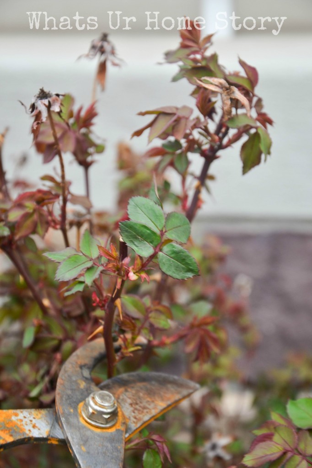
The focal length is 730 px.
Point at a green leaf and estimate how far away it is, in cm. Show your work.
Position in the image: (251, 152)
Edges: (246, 173), (255, 131)
Size in the image = √((255 − 246)² + (173 − 131)²) = 43 px
True size ≈ 2.6 cm
Depth = focal length × true size ÷ size in the image = 730 × 2.6 ÷ 43 = 44.1 cm
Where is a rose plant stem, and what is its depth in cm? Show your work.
Position in the image: (62, 179)
Edges: (49, 106), (68, 246)
Size in the image = √((68 − 49)² + (246 − 106)²) = 141 px
True size ≈ 8.7 cm
Depth = focal length × true size ÷ size in the image = 730 × 8.7 ÷ 141 = 45.0 cm
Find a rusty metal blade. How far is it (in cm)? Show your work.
Position in the image: (147, 396)
Edges: (117, 401), (198, 386)
Size in the image = √((198 − 117)² + (401 − 386)²) = 82 px
True size ≈ 4.9 cm
Depth = focal length × true size ÷ size in the image = 730 × 4.9 ÷ 82 = 43.6 cm
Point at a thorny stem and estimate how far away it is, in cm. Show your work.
Position in the image: (197, 192)
Edges: (157, 299), (223, 115)
Size in the image = √((223 − 157)² + (299 − 115)²) = 195 px
True size ≈ 12.7 cm
Depth = focal length × true size ÷ size in the image = 730 × 12.7 ÷ 195 = 47.5 cm
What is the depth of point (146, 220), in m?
0.380
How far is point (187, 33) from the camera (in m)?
0.467
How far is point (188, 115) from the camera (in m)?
0.438
